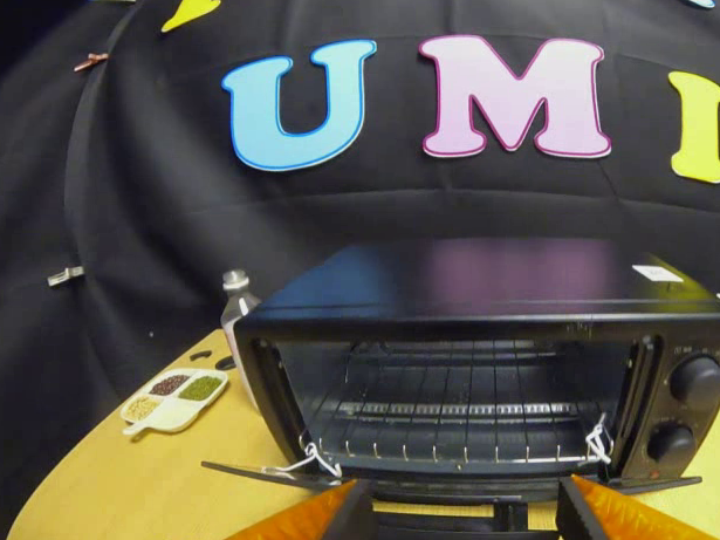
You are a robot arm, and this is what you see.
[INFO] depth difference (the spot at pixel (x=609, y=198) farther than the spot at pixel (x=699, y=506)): 45.3 cm.
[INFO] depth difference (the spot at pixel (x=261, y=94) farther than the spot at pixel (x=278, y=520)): 58.5 cm.
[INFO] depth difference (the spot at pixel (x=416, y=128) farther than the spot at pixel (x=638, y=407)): 48.2 cm.
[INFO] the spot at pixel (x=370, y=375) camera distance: 36.6 cm.
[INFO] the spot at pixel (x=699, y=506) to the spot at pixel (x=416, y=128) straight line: 73.8 cm.
